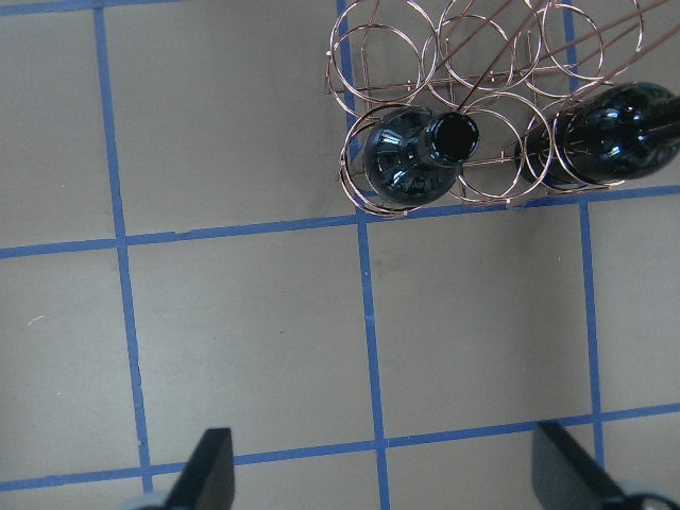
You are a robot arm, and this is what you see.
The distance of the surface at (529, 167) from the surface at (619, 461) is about 345 mm.
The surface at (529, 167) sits 462 mm from the camera.
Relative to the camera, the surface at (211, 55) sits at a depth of 492 mm.
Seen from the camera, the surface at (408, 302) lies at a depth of 516 mm.
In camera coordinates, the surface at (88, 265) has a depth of 495 mm.
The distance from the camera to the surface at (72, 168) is 490 mm.
